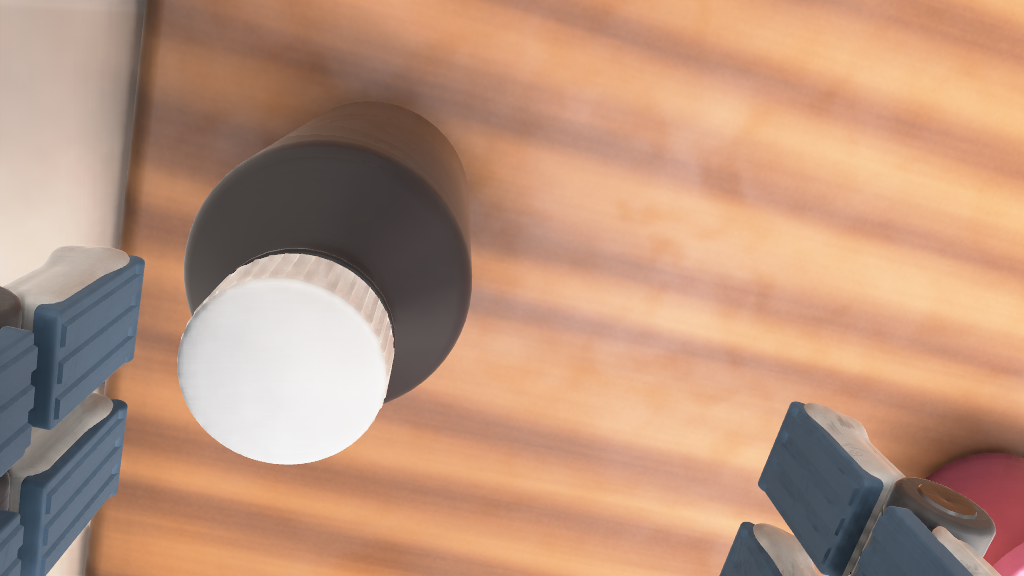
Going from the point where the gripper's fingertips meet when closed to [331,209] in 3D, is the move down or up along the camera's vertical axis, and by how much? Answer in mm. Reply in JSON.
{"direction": "up", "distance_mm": 47}

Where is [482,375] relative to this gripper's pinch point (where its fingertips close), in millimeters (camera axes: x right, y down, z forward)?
(-2, 6, 169)

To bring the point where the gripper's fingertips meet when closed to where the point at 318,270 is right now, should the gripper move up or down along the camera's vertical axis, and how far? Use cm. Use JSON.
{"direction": "up", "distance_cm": 3.3}

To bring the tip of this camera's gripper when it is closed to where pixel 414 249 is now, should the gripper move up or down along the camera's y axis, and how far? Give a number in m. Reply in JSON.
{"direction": "up", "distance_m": 0.038}

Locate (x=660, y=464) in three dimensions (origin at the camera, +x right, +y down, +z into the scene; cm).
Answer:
(6.5, 7.7, 33.5)

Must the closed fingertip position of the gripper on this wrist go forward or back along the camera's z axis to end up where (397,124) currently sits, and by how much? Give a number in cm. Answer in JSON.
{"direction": "forward", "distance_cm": 8.3}

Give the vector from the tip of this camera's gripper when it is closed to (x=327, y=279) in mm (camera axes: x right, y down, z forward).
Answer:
(-23, -31, -9)

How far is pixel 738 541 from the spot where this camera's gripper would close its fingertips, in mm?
61

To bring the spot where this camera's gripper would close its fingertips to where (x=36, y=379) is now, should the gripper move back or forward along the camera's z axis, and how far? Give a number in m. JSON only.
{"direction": "back", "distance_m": 0.039}

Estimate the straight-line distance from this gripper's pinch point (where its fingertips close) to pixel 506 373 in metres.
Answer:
0.170

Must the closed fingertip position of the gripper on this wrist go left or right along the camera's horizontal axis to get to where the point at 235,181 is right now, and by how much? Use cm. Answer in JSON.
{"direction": "left", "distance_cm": 5.2}

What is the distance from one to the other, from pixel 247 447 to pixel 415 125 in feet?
0.439

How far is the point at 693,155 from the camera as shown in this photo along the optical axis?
0.292 metres

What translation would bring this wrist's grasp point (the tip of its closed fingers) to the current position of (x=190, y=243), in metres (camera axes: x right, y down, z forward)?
(-0.064, -0.040, 0.031)

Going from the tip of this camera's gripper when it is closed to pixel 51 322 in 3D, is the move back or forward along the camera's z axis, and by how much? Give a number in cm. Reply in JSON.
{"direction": "back", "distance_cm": 4.2}

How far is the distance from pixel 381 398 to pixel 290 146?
0.069 metres

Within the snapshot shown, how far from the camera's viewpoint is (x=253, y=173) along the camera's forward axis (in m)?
0.172

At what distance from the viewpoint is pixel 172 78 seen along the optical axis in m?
0.271

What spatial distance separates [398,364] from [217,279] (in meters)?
0.045

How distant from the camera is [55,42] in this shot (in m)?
0.216
